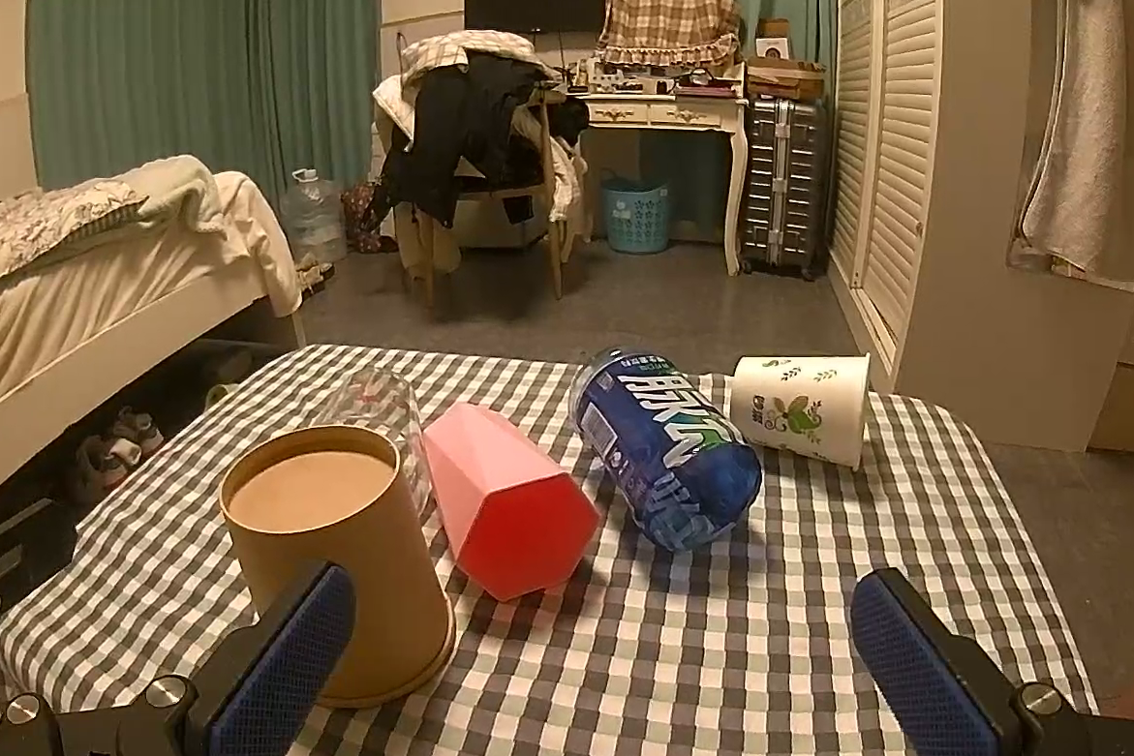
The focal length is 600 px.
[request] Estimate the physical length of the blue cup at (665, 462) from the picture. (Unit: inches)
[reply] 4.6 inches
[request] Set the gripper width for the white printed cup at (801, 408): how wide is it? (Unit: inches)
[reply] 2.2 inches
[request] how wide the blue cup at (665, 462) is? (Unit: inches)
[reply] 2.5 inches
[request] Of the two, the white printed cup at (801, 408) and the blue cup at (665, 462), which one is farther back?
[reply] the white printed cup
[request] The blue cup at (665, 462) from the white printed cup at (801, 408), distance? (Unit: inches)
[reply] 4.4 inches
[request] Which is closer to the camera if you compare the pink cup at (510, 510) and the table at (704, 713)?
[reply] the table
